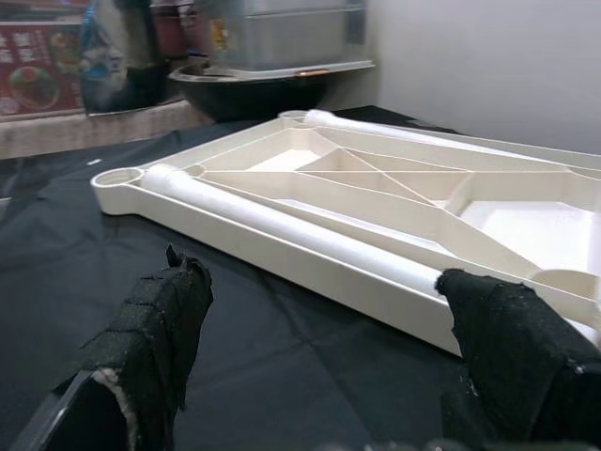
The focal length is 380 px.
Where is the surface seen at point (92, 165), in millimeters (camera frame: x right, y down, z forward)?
(-298, -86, 534)

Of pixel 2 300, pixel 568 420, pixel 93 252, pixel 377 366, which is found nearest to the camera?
pixel 568 420

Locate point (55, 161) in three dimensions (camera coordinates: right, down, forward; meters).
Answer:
(-0.374, -0.099, 0.570)

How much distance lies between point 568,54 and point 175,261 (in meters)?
0.587

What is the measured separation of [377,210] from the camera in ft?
1.190

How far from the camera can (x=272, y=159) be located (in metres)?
0.520

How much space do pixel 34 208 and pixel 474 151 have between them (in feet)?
1.680

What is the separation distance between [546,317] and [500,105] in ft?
1.973

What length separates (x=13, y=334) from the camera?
0.256 metres

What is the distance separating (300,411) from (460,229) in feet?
0.633

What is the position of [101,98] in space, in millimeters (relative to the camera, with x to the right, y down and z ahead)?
(-452, -287, 845)

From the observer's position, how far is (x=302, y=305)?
0.275m

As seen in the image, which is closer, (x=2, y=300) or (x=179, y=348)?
(x=179, y=348)

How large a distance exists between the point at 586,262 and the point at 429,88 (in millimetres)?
470

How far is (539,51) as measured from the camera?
516mm

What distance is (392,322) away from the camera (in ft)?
0.824

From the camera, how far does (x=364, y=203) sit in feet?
1.214

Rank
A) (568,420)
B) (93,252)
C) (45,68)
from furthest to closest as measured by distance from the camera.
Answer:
(45,68)
(93,252)
(568,420)

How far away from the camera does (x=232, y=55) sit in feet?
2.311

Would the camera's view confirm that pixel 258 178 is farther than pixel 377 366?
Yes

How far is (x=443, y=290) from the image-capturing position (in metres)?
0.105
